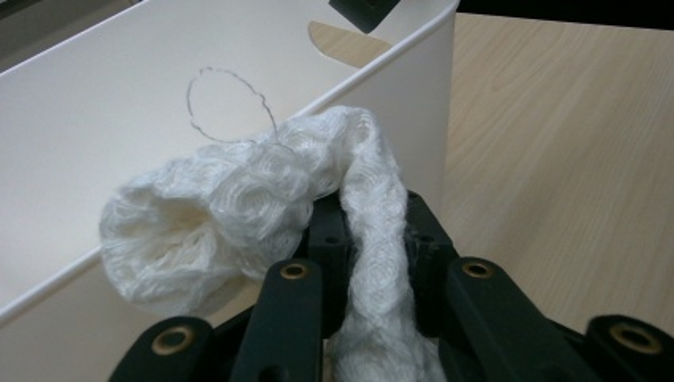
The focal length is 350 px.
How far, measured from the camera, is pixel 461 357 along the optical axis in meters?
0.07

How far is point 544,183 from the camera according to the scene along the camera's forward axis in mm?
235

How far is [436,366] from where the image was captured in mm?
73

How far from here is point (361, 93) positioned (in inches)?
4.36

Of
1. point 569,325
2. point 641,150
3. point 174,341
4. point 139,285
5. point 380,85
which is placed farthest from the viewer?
point 641,150

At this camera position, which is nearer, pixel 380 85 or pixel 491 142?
pixel 380 85

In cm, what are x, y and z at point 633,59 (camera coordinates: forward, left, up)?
(29.0, -25.0, 11.1)

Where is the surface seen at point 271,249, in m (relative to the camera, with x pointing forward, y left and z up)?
(0.085, 0.016, -0.014)

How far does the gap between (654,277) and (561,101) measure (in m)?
0.15

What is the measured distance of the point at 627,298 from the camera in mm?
180

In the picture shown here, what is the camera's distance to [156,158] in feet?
0.92

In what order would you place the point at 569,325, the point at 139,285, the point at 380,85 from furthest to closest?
the point at 569,325 > the point at 380,85 > the point at 139,285

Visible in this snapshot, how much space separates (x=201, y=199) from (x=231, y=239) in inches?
0.46

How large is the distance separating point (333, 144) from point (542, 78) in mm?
289

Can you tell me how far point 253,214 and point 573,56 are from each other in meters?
0.35

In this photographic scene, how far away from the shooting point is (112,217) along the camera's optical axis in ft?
0.27

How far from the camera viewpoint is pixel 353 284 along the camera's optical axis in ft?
0.25

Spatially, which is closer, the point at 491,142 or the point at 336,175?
the point at 336,175

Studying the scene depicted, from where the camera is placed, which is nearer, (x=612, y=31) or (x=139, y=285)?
(x=139, y=285)

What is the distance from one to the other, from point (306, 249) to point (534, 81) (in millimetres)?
299

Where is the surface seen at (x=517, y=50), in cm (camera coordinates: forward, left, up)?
(33.4, -17.6, 13.8)

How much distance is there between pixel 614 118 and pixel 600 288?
0.14 metres

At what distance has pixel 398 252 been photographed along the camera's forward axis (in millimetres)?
80
